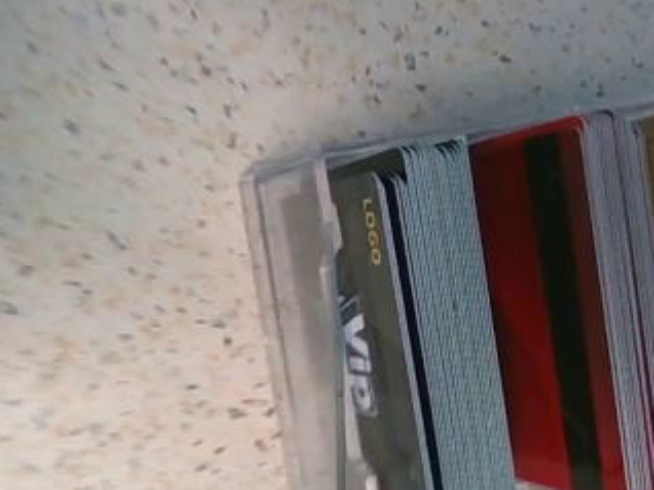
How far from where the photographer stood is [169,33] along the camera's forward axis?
9.13 inches

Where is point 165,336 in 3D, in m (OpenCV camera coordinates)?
(-0.046, 0.027, 0.231)

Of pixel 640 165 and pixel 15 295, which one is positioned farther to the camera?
pixel 15 295

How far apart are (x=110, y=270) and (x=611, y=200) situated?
5.36 inches

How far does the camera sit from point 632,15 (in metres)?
0.24

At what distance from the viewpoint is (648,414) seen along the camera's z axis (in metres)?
0.17

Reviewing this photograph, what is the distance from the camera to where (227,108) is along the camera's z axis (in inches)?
9.19

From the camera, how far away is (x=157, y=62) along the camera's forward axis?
0.759 feet

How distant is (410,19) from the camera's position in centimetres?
23.9

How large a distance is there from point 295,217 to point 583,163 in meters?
0.09

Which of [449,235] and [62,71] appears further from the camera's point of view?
[62,71]

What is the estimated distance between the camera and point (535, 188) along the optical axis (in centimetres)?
18.5

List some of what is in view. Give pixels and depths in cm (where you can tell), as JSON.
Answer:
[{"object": "clear box", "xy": [560, 320]}, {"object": "black card", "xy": [395, 402], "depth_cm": 18.4}]

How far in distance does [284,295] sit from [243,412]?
0.119ft

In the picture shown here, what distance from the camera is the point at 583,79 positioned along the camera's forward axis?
0.24 m

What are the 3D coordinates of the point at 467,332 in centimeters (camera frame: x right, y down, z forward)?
(3.2, 2.0, 18.1)

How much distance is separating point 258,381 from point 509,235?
0.09 m
